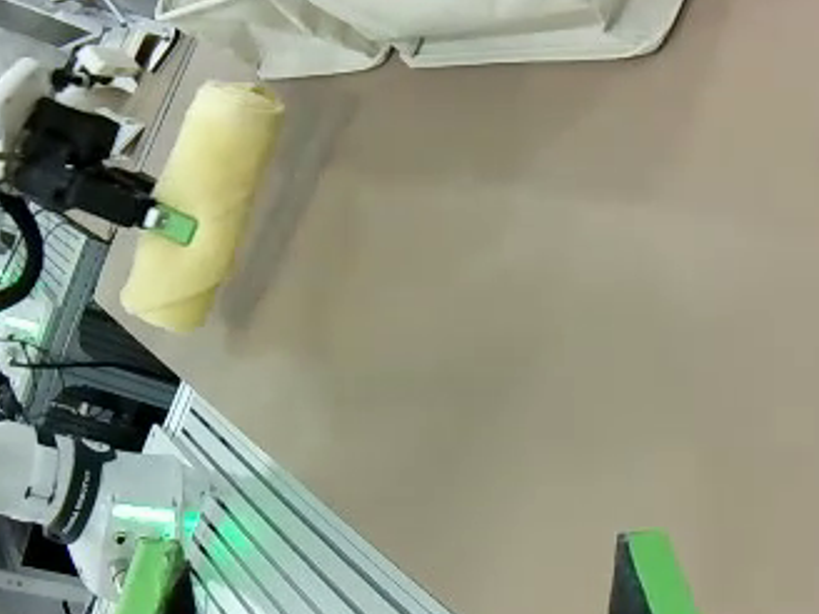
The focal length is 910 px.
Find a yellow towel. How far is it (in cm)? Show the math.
Pixel: (218, 163)
Edges: (157, 325), (245, 86)
Apparent span = √((245 − 157)² + (325 − 86)²) = 255 px
Actual span ≈ 22.1 cm
Depth = focal length × actual span / apparent span = 910 × 22.1 / 255 = 78.9 cm
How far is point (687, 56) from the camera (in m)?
0.46
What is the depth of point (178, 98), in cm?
117.3
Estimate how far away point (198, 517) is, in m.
1.06
